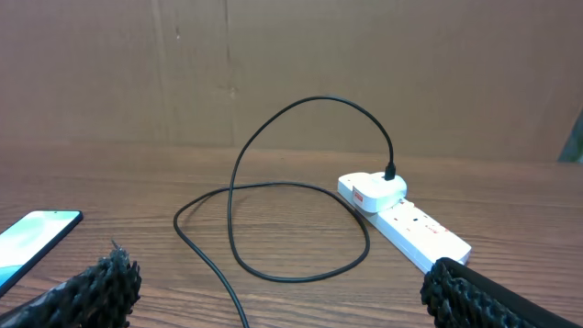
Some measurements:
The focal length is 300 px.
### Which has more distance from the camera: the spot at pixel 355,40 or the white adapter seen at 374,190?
The more distant is the spot at pixel 355,40.

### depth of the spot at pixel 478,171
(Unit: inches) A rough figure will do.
About 22 inches from the camera.

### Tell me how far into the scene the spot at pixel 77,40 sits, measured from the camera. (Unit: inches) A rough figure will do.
It's 23 inches away.

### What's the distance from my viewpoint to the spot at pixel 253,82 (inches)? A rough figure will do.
Close to 23 inches.

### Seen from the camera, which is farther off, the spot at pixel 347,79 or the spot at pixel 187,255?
The spot at pixel 347,79, it's more distant.

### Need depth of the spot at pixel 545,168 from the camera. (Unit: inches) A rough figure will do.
Somewhere near 22 inches.

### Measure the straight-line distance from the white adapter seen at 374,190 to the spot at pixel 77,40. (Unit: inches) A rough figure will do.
Approximately 25 inches.

